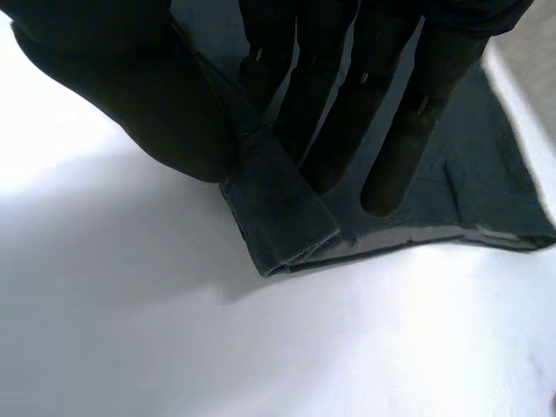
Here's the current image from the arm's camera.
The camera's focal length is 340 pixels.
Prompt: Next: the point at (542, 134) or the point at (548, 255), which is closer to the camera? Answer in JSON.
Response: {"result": "point at (548, 255)"}

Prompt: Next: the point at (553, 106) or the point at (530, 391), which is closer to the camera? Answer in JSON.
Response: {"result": "point at (530, 391)"}

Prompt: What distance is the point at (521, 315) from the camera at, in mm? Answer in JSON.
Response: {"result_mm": 303}

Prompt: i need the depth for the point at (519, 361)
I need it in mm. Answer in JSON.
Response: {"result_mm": 276}

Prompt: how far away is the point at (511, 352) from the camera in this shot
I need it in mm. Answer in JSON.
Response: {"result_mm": 276}

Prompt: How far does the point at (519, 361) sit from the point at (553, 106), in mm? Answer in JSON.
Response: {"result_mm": 452}

